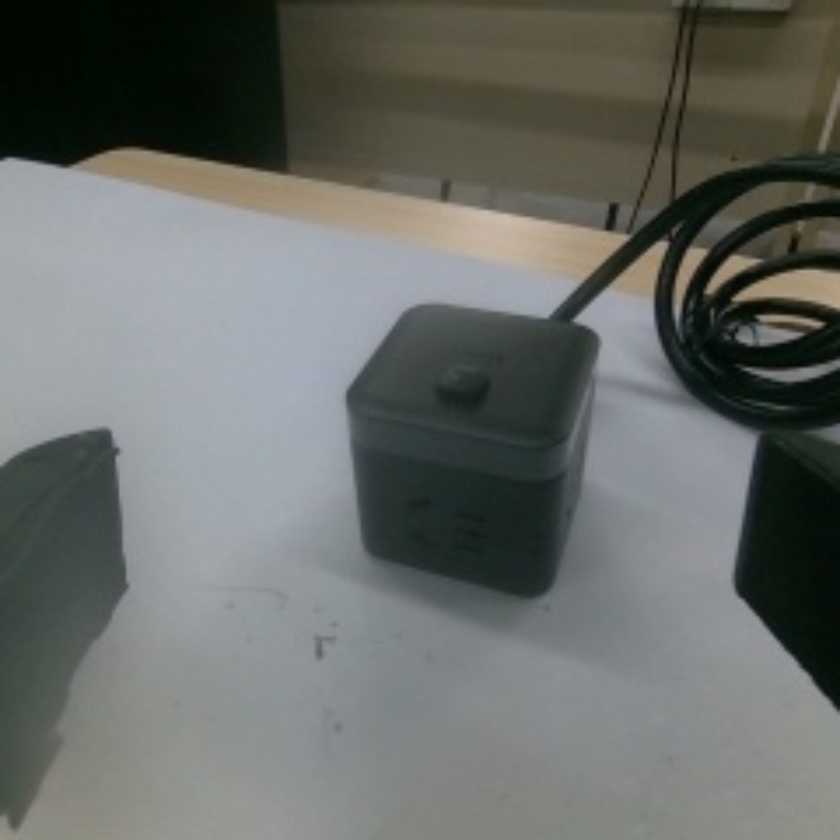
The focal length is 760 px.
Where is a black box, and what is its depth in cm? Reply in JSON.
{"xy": [470, 390], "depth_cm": 19.3}
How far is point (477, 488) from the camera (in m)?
0.195
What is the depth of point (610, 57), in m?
1.309
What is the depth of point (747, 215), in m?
1.333
